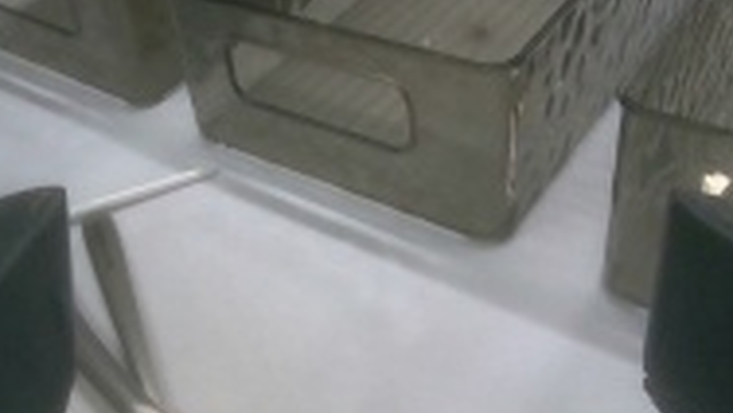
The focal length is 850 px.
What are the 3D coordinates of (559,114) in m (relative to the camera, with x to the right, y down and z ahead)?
(0.069, -0.033, 0.314)

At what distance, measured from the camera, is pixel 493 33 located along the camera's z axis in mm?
419

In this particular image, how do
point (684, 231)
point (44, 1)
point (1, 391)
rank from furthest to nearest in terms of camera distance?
point (44, 1)
point (684, 231)
point (1, 391)

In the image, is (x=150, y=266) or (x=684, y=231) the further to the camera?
(x=150, y=266)

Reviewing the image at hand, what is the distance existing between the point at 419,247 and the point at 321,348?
57mm

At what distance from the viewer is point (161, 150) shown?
37.2 centimetres

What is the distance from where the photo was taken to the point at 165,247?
324 millimetres

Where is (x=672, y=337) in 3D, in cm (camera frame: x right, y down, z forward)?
(3.4, 1.5, 9.9)

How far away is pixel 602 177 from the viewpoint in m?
0.335

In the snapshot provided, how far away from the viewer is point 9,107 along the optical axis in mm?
408

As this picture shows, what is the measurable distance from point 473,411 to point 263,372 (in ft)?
0.223

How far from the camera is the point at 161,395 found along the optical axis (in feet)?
0.890

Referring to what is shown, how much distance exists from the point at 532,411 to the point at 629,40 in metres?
0.175

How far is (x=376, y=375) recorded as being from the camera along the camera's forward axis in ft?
0.893

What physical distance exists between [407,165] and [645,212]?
8.4 centimetres

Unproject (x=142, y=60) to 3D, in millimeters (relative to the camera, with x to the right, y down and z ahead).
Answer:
(-104, -68, 382)

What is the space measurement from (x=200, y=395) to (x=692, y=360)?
0.201 m

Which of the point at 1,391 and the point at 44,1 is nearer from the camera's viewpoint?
the point at 1,391

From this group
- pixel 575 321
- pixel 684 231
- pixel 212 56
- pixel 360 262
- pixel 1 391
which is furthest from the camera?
pixel 212 56

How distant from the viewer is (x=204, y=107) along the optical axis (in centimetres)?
35.9

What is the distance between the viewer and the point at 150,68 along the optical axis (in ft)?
1.275

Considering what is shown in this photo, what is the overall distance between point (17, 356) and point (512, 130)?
0.219 meters

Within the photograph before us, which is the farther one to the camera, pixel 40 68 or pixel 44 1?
pixel 40 68
